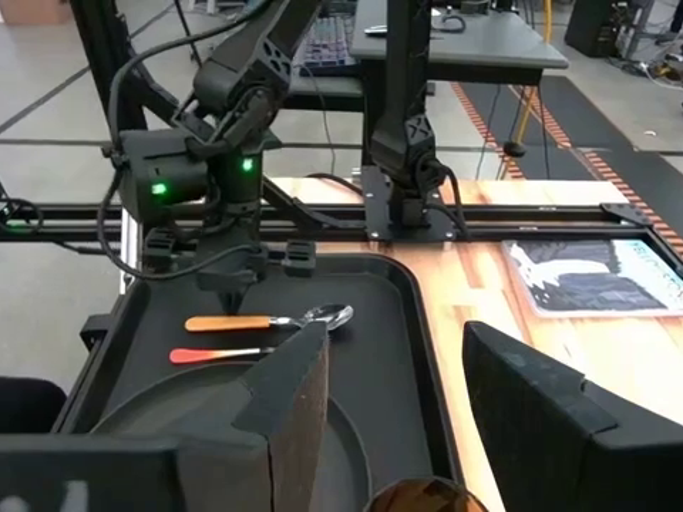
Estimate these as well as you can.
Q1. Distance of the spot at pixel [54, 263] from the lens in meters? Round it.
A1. Approximately 2.0 meters

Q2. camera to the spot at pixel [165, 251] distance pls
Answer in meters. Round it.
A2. Approximately 0.5 meters

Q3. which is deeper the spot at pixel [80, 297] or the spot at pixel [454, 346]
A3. The spot at pixel [80, 297]

